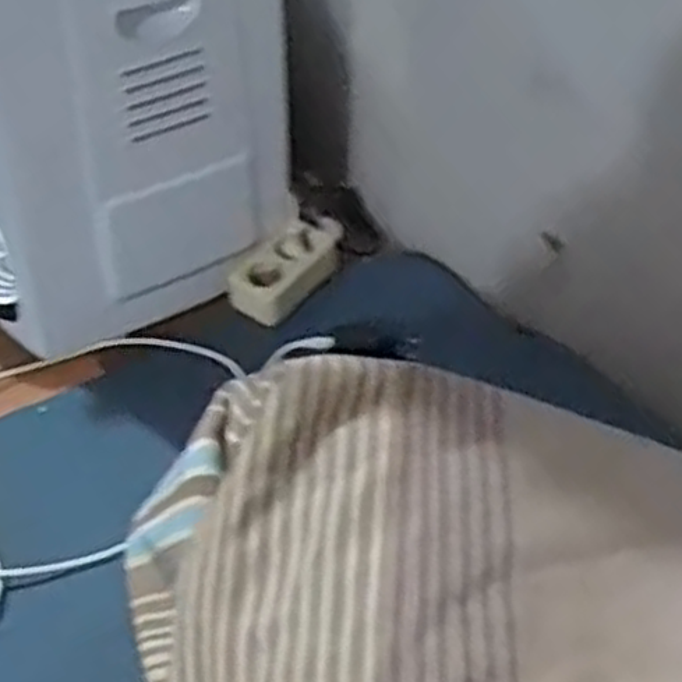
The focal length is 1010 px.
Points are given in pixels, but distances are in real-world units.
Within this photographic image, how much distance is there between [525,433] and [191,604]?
0.831ft

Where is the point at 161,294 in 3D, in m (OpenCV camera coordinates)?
(-0.175, -0.045, 0.972)

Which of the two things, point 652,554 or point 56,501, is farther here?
point 56,501

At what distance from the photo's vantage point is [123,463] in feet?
2.99

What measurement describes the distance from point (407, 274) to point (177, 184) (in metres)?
0.26

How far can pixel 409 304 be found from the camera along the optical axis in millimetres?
1015

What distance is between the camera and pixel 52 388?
3.004 feet

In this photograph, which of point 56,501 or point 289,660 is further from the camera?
point 56,501

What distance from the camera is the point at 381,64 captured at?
3.415 feet

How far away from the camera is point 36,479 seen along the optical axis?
90.1 cm

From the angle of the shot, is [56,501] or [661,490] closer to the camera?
[661,490]

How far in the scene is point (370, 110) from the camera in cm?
109.3

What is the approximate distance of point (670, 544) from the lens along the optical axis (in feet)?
2.05

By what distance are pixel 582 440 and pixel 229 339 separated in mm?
417

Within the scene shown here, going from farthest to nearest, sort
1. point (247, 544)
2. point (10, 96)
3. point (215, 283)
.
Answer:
point (215, 283)
point (10, 96)
point (247, 544)

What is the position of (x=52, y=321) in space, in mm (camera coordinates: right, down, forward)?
(-273, -18, 940)

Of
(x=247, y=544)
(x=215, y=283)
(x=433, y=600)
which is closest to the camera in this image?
(x=433, y=600)

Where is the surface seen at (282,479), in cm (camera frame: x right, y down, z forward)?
(-3.9, 9.0, 66.1)

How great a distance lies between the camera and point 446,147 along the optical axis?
119.7cm

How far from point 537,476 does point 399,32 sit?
0.52m

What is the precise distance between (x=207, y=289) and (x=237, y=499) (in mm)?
382

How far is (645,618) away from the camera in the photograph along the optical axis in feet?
1.91

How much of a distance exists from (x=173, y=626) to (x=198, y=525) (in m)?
0.07
